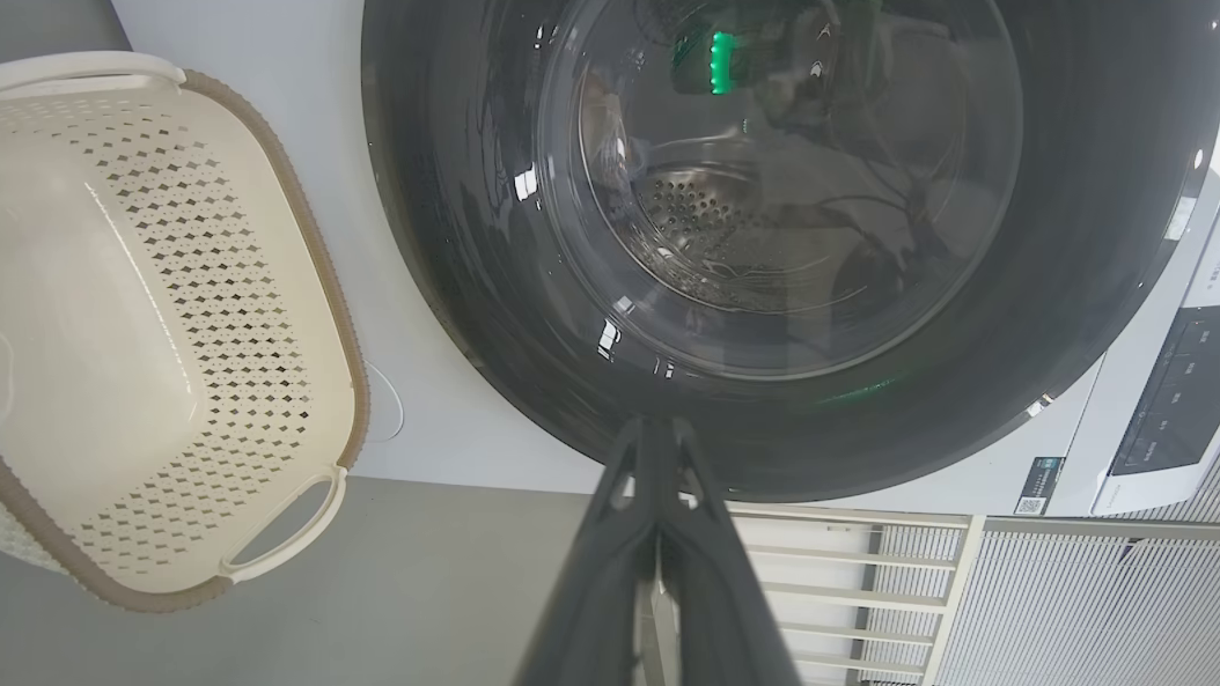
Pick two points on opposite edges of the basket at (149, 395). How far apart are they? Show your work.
Physical size: about 30.0 cm
Edges: (149, 57), (149, 610)
Apparent size = 610 - 57 = 553 px
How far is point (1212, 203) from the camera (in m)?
0.312
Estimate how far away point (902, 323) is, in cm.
36.7
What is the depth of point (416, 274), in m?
0.378
